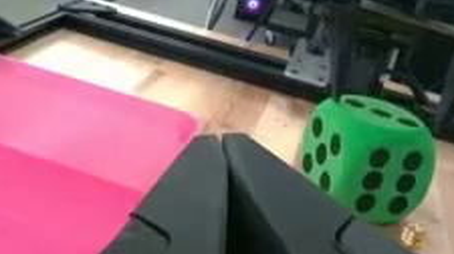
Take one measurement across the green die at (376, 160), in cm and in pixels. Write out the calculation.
Physical size: about 9.8 cm
Edges: (306, 125), (429, 186)
Apparent size = sqrt((429 - 306)^2 + (186 - 125)^2) = 137 px
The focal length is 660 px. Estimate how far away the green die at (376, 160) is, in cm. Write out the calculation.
Depth = focal length * physical size / apparent size = 660 * 9.8 / 137 = 47.2 cm
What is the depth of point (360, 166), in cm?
45.3
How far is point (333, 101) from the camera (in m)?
0.50
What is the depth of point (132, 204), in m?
0.46
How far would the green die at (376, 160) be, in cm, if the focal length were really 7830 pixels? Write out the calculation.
Depth = focal length * physical size / apparent size = 7830 * 9.8 / 137 = 560.1 cm
